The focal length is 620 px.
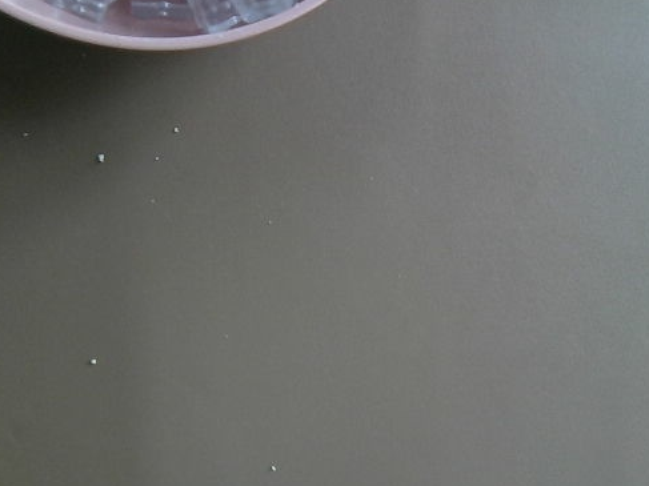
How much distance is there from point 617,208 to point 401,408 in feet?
0.51

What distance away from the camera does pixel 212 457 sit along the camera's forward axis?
0.32 m

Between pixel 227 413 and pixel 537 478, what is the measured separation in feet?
0.57

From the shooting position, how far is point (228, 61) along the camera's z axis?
0.29 m

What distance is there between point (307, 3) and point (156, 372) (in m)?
0.20

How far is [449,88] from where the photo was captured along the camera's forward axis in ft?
0.99

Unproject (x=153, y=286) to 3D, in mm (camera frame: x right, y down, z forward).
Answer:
(-84, 22, 306)

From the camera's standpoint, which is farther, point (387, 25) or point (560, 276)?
point (560, 276)

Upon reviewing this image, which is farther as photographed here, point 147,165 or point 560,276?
point 560,276

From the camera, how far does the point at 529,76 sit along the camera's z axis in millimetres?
305

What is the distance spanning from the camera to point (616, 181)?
315 mm

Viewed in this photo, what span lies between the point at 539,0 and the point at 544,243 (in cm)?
12.1

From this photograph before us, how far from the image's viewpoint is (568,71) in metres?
0.31

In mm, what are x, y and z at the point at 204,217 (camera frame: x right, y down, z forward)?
(-58, -12, 303)

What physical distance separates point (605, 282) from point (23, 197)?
0.29 m

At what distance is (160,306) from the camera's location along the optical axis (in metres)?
0.31

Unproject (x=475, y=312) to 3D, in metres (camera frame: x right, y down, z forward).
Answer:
(0.079, 0.036, 0.320)

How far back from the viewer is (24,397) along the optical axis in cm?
30.9

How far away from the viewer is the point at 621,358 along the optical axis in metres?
0.33
